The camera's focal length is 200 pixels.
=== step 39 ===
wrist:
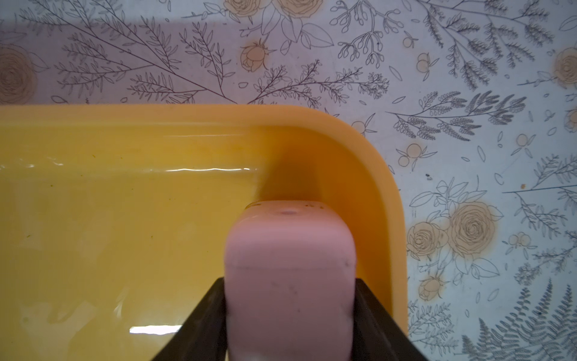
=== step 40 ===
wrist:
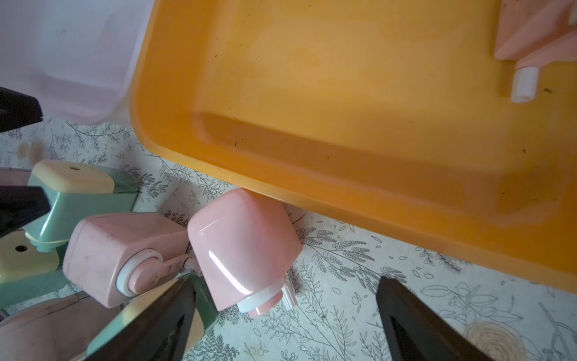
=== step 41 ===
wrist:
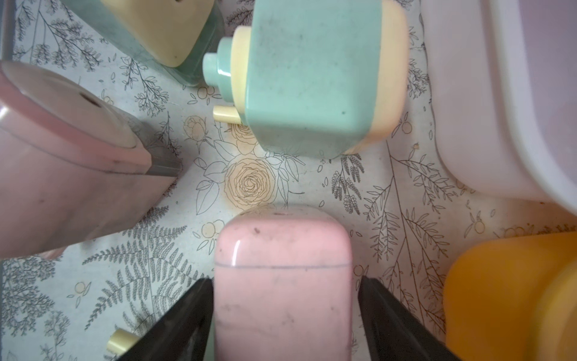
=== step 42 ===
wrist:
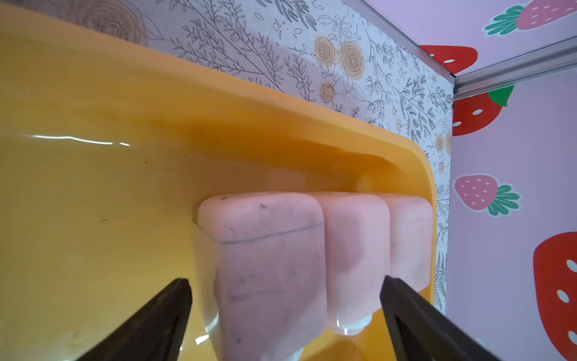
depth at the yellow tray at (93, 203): 0.11 metres
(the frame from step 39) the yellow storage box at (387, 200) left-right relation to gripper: Right
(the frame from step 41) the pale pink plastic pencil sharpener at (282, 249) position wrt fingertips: 0.00 metres left, 0.04 metres up, 0.01 metres back
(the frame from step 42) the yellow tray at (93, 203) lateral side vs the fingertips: Left
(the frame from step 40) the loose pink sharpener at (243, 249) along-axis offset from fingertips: 0.04 metres
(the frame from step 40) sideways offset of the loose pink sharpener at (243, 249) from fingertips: 0.03 metres left
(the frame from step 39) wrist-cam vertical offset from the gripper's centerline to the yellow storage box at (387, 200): 0.04 metres up
